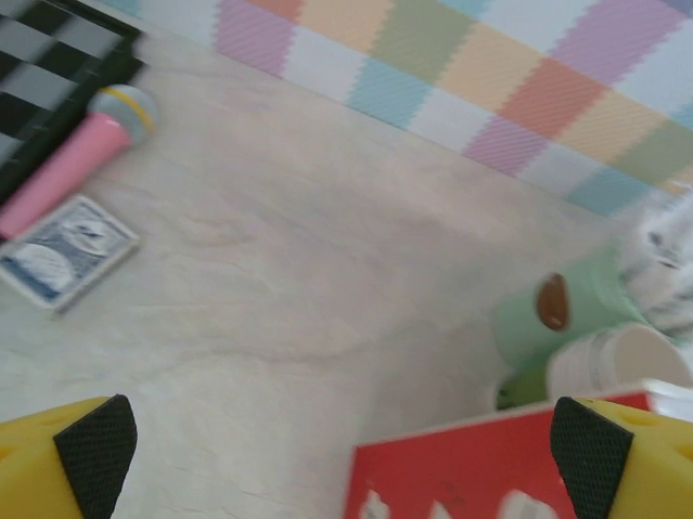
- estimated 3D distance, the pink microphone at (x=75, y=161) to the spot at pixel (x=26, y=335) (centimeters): 14.8
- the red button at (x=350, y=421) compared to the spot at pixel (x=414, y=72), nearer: Red button not found.
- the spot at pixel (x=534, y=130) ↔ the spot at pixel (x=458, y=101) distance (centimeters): 10.8
